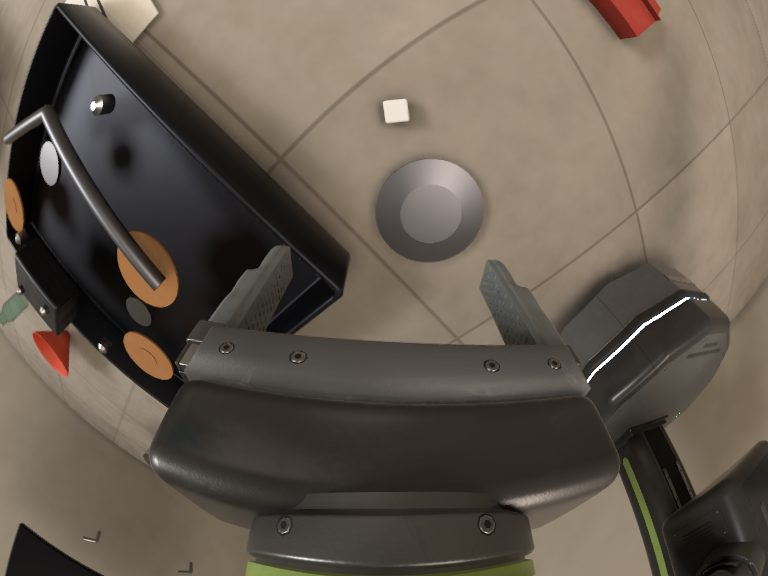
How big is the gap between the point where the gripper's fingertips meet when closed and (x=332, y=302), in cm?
27.2

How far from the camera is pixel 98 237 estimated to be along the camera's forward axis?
0.46 metres

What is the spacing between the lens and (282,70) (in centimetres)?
33.9

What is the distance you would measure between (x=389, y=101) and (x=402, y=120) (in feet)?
0.11

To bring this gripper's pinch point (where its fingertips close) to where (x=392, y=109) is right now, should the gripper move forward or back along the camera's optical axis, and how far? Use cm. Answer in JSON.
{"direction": "forward", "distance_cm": 19.5}

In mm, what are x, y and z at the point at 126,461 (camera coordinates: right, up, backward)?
(-1950, -1314, -1307)

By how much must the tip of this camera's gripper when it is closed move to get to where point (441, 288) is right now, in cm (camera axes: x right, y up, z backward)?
(10.7, -1.3, -38.7)

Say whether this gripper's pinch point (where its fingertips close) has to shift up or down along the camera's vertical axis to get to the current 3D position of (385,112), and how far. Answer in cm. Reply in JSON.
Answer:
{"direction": "up", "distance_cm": 23.6}

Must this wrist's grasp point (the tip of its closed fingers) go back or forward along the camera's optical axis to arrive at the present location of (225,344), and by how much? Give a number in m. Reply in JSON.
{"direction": "back", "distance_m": 0.093}

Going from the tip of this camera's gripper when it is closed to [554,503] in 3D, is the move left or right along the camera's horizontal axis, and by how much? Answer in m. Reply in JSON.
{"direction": "right", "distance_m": 0.033}

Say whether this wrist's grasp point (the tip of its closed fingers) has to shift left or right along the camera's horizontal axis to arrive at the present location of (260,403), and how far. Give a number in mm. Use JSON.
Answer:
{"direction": "left", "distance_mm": 29}

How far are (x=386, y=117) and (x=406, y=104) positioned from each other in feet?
0.11

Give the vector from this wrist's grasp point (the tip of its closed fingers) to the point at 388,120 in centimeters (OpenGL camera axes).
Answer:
(0.4, 22.6, -20.4)

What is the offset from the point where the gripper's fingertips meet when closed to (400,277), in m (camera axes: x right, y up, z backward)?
(0.028, 0.008, -0.374)

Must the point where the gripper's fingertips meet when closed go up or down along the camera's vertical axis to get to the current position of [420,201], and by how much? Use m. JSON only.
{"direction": "up", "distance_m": 0.124}

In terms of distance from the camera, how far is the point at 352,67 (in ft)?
1.13

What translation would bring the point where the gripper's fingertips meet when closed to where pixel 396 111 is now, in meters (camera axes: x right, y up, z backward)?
(0.015, 0.237, -0.197)

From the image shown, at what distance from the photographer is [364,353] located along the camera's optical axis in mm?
74

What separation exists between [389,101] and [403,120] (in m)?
0.04

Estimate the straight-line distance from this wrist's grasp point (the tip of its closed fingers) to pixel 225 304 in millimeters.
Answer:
90
